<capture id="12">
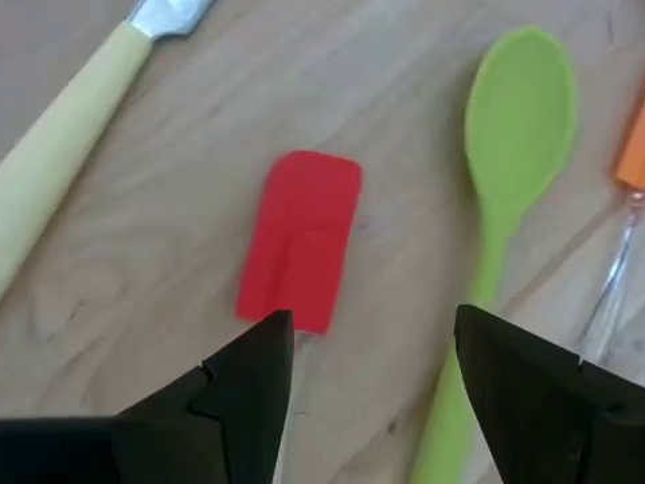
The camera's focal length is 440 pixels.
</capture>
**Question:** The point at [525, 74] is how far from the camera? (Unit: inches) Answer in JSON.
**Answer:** {"answer_in": 5.8}

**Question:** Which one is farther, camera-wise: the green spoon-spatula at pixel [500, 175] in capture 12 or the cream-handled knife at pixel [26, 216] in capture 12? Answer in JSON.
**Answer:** {"answer": "green spoon-spatula"}

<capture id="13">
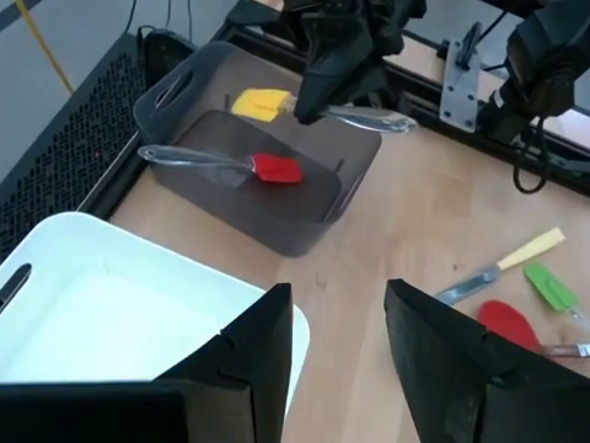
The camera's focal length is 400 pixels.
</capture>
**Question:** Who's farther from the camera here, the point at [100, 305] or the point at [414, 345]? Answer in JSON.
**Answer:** {"answer": "point at [100, 305]"}

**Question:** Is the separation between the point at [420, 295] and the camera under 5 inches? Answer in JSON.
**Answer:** {"answer": true}

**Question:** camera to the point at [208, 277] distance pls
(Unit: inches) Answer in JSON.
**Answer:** {"answer_in": 10.9}

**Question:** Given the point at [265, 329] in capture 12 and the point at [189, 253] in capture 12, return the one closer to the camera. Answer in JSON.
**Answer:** {"answer": "point at [265, 329] in capture 12"}

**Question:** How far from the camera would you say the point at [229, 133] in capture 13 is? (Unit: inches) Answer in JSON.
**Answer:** {"answer_in": 17.3}

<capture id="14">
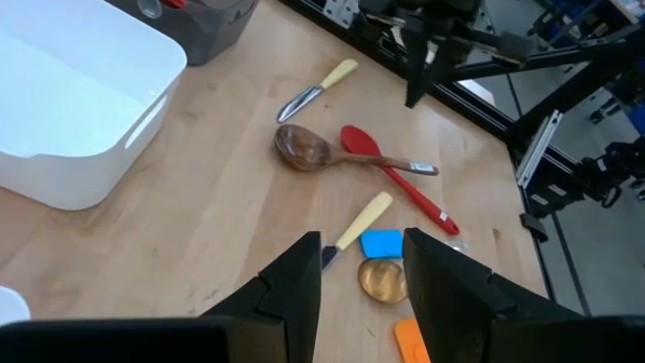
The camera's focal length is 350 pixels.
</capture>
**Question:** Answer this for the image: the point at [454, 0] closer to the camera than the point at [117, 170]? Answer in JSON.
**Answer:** {"answer": false}

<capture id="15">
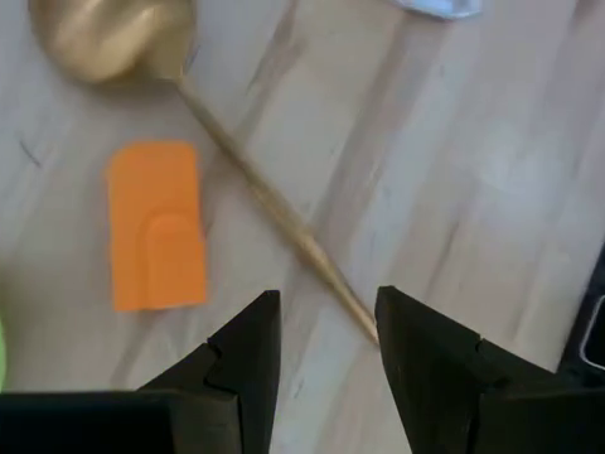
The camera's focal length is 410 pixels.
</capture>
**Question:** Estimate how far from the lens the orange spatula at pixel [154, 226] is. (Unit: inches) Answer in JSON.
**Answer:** {"answer_in": 5.6}

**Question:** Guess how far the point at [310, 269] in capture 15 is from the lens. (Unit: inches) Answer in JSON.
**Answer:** {"answer_in": 6.9}

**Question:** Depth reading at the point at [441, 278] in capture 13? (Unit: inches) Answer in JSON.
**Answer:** {"answer_in": 16.1}

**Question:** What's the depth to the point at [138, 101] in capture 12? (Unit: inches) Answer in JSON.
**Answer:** {"answer_in": 5.2}

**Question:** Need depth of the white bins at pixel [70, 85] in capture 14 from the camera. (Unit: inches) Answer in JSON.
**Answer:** {"answer_in": 12.0}

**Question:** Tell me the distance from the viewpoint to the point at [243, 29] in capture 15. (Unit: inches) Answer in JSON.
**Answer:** {"answer_in": 6.2}

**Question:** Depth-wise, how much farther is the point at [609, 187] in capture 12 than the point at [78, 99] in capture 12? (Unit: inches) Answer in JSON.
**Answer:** {"answer_in": 2.0}

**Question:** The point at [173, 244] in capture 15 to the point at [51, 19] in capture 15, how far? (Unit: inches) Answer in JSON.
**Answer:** {"answer_in": 3.2}

